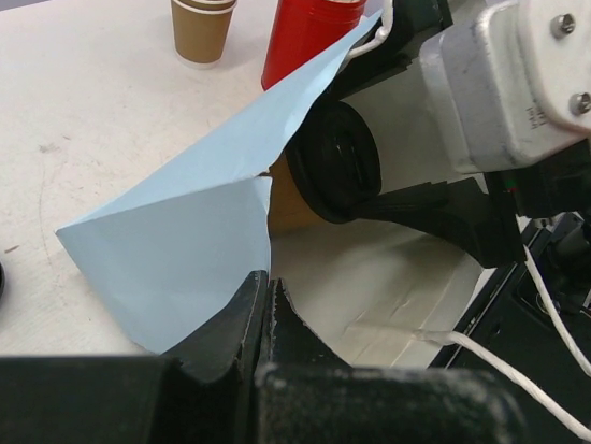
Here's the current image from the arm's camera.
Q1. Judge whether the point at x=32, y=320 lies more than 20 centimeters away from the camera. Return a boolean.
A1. true

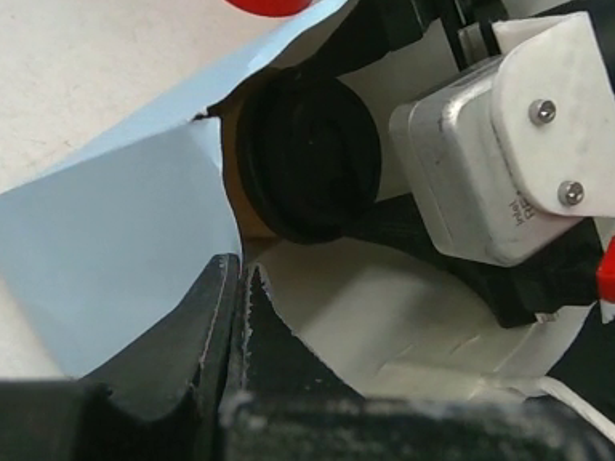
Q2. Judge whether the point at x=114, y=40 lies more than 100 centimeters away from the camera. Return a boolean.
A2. false

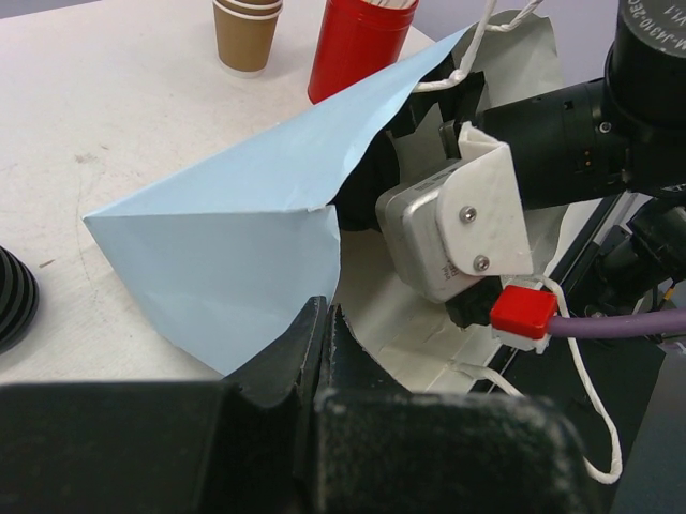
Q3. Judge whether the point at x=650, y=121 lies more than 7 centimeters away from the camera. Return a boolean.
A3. true

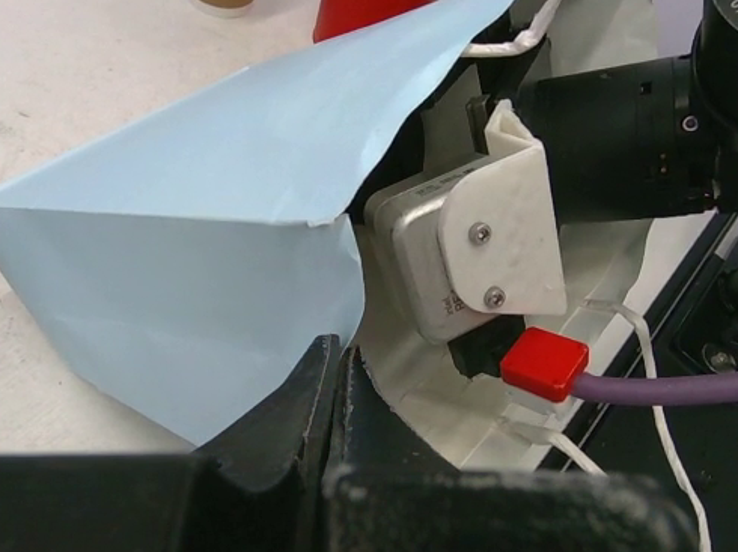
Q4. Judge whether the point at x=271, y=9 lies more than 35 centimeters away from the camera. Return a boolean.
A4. true

